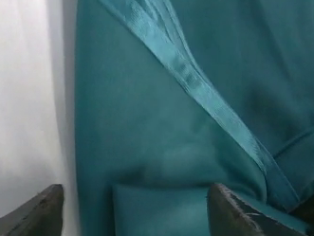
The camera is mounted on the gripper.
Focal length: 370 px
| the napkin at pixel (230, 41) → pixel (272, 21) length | 0.039 m |
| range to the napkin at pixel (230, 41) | 0.219 m |
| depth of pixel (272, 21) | 0.239 m |
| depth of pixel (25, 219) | 0.102 m |
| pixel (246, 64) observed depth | 0.226 m |
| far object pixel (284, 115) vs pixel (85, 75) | pixel (284, 115) |
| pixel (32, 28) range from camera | 0.145 m |
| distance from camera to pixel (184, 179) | 0.190 m |
